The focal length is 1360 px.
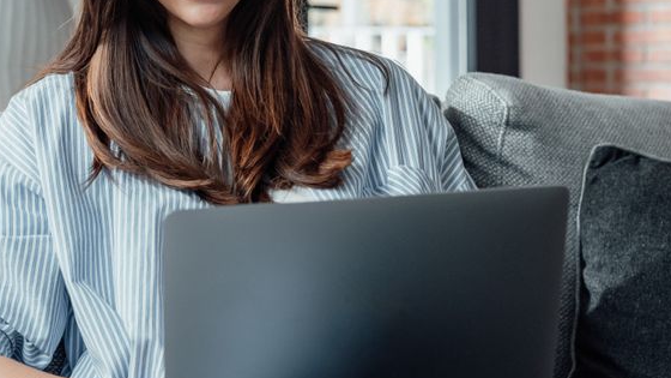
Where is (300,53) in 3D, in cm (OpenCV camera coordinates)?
(-4, -16, 162)

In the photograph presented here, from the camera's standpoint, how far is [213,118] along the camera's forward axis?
1518mm

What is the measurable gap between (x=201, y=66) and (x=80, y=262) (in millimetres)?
315

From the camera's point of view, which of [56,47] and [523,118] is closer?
[523,118]

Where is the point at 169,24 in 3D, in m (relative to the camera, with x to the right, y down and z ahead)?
(-0.20, -0.19, 1.59)

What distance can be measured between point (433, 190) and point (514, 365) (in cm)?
43

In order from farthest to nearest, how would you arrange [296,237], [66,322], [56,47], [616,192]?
1. [56,47]
2. [616,192]
3. [66,322]
4. [296,237]

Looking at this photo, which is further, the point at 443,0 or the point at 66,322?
the point at 443,0

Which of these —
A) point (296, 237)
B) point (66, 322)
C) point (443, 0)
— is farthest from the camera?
point (443, 0)

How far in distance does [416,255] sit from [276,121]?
45 cm

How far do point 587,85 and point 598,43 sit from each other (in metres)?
0.15

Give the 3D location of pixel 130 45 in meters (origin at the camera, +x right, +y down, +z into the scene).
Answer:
(-0.23, -0.16, 1.53)

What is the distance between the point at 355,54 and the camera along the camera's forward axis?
168 centimetres

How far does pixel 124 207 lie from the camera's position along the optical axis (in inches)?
56.1

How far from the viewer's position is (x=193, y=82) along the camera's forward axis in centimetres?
155

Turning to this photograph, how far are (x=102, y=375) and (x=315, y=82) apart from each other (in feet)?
1.46

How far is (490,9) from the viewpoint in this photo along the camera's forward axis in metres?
4.55

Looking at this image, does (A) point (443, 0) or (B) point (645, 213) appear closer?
(B) point (645, 213)

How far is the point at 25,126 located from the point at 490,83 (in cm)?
69

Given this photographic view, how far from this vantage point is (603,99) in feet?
6.48

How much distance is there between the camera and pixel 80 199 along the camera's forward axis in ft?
4.66

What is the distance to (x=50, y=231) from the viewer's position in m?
1.40

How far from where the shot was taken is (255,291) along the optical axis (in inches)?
42.4
